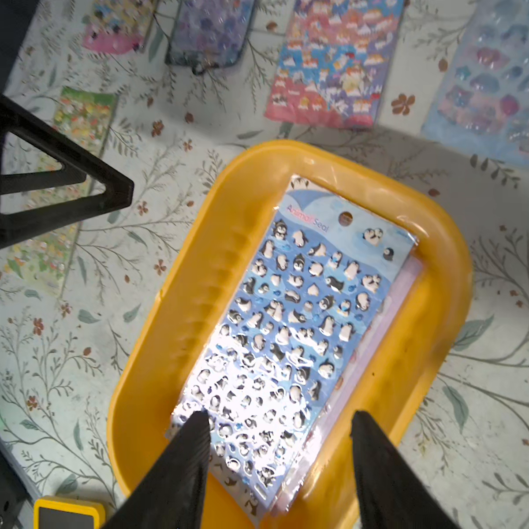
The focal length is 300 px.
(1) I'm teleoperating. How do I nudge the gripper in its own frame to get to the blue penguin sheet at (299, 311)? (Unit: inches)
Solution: 0.4 inches to the right, 1.4 inches down, 4.3 inches forward.
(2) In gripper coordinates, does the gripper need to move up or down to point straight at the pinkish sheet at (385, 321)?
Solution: Down.
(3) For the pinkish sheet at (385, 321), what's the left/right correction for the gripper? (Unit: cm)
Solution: 6.6 centimeters to the right.
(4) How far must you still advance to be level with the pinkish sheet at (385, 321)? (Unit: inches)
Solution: 3.7 inches.
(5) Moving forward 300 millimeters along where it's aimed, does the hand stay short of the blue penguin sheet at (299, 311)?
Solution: No.
